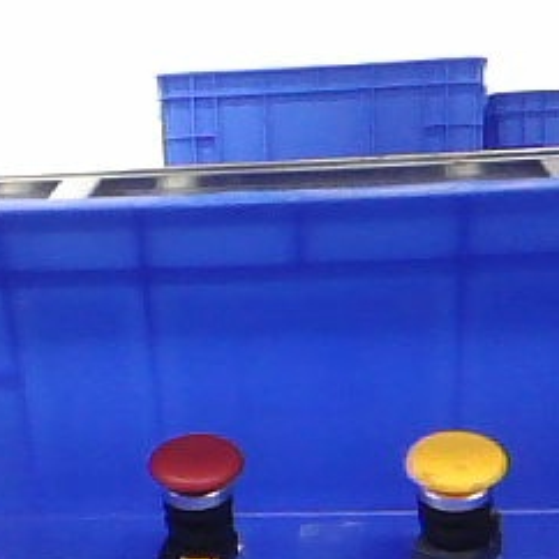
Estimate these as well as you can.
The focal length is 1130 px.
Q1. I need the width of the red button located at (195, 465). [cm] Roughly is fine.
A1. 4 centimetres

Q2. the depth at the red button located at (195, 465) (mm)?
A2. 455 millimetres

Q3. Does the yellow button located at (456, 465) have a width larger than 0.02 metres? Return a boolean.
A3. true

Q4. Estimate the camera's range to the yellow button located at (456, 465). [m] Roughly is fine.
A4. 0.44 metres

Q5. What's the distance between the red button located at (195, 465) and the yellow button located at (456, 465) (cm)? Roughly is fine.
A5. 10 centimetres

